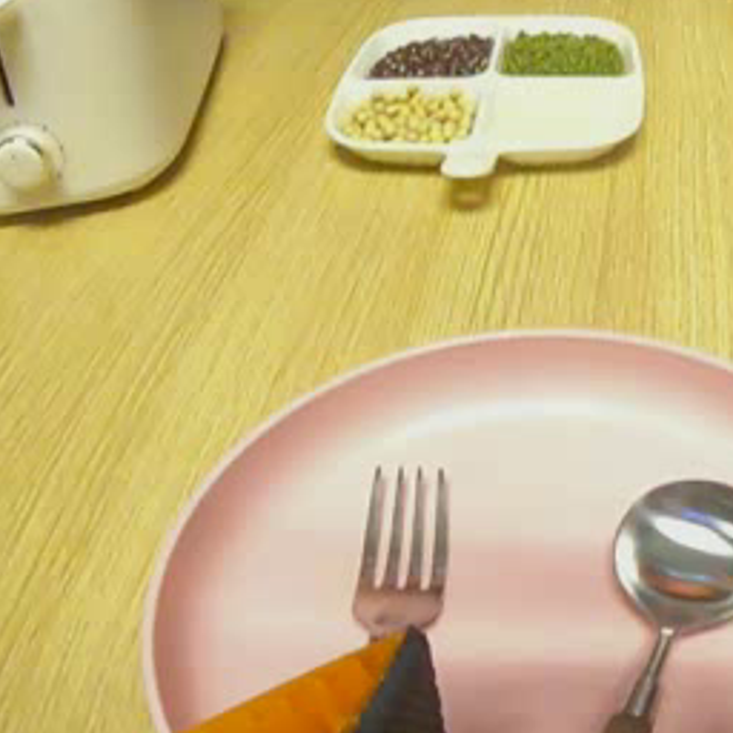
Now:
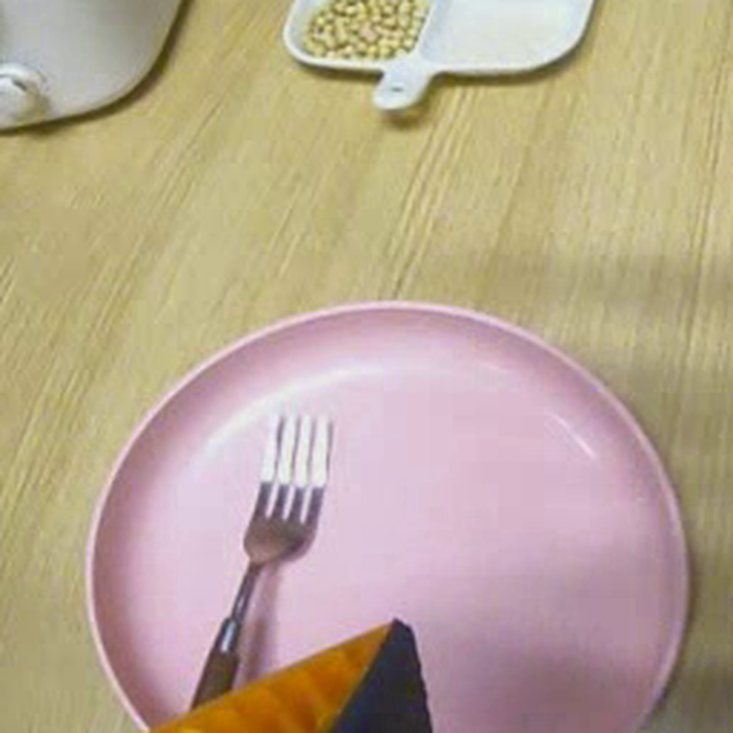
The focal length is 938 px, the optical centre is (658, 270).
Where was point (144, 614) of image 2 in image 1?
[218, 683]
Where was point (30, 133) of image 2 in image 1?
[30, 221]
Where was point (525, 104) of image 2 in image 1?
[591, 187]
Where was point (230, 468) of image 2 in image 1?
[326, 521]
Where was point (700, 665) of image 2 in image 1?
out of view
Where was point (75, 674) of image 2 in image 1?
out of view
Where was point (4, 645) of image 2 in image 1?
out of view
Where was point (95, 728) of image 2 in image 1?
out of view
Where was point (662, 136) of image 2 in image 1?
out of view
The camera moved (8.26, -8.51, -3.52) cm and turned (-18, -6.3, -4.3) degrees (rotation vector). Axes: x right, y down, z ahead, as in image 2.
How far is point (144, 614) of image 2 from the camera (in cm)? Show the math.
In image 1: (218, 683)
Lens distortion: too large to triangulate
Depth by eye ~ 26.5 cm
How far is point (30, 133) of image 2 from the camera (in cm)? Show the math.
In image 1: (30, 221)
Lens distortion: too large to triangulate
Depth by eye ~ 41.3 cm
